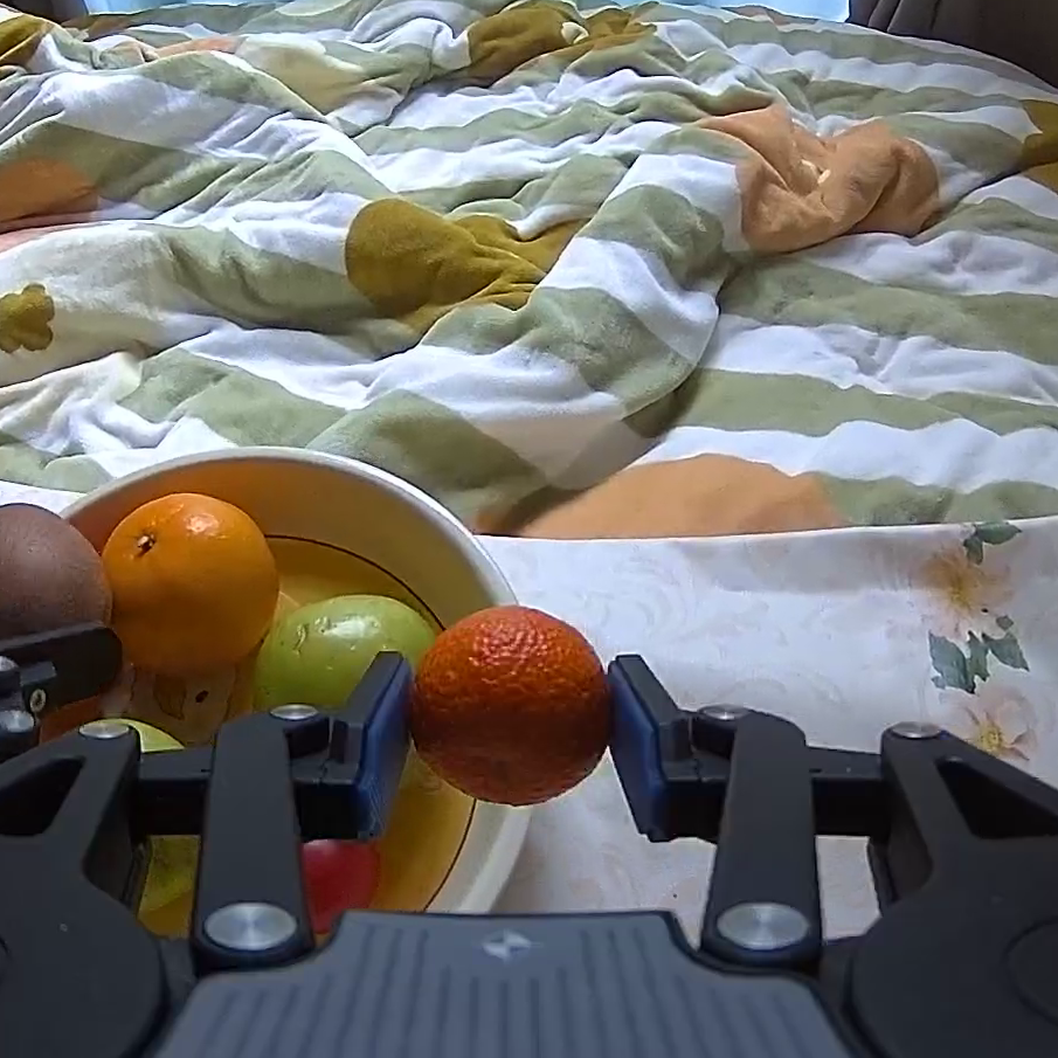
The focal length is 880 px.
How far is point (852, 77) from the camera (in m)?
0.85
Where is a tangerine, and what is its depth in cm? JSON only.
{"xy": [506, 717], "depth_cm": 12.1}
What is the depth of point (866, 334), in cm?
61.1
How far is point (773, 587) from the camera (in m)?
0.28
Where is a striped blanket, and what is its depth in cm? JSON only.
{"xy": [572, 263], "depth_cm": 57.8}
